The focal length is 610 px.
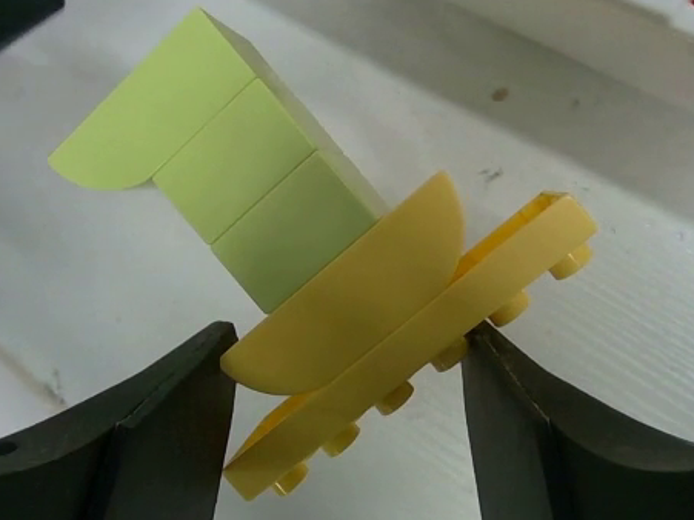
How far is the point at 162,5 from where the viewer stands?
250 mm

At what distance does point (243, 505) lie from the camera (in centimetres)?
24.5

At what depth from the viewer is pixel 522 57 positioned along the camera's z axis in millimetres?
195

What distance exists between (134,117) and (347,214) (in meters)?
0.047

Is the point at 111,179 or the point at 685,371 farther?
the point at 685,371

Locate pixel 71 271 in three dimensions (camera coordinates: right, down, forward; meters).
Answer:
(-0.123, 0.005, 0.275)

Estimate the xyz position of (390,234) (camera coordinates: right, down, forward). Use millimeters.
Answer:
(8, -5, 118)

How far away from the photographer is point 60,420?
0.090 meters

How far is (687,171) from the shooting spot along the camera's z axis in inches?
7.01

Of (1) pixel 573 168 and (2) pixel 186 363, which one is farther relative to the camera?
(1) pixel 573 168

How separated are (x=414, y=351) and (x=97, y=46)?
216mm

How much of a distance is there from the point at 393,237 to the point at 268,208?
0.084 ft

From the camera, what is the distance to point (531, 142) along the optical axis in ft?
0.641

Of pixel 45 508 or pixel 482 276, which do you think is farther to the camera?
pixel 482 276

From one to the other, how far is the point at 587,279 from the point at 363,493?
0.111m

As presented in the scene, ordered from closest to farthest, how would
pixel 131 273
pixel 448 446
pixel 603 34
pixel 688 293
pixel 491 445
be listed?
pixel 491 445, pixel 603 34, pixel 688 293, pixel 448 446, pixel 131 273

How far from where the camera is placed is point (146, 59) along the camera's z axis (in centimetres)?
12.1

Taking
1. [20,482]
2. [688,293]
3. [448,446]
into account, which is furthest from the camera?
[448,446]

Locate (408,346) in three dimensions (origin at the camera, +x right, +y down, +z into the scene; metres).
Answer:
(0.012, 0.017, 0.122)

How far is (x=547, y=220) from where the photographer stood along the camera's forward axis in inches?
4.49

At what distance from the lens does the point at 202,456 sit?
0.378 ft

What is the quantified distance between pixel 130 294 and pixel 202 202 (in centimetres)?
15.4

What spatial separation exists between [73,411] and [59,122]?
21.7 cm
